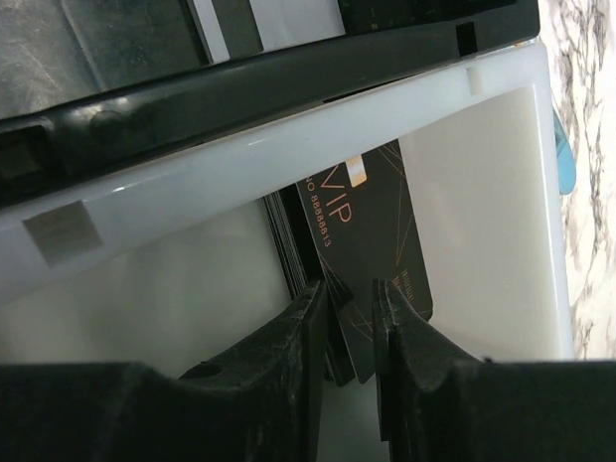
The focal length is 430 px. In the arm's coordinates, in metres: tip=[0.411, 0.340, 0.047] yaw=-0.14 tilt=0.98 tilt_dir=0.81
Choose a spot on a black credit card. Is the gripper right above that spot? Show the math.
Black credit card: pixel (374, 231)
Spot straight below the gripper: (336, 282)
Offset right in the picture ≈ 0.017 m
Offset up in the picture ≈ 0.018 m
Picture right, in the arm's axes = (cos(yaw), sin(yaw)) = (cos(-0.14), sin(-0.14)) = (0.990, -0.140)
Picture up, in the arm's axes = (-sin(yaw), cos(yaw)) = (0.140, 0.990)
Move = offset right × picture right + offset up × picture up = 0.017 × (0.990, -0.140) + 0.018 × (0.140, 0.990) = (0.019, 0.015) m
Goal = tip + move = (0.411, 0.340) + (0.019, 0.015) = (0.430, 0.355) m
Distance to move = √(0.019² + 0.015²) = 0.024 m
Lined up (within 0.02 m)? 0.024 ≥ 0.02, so no
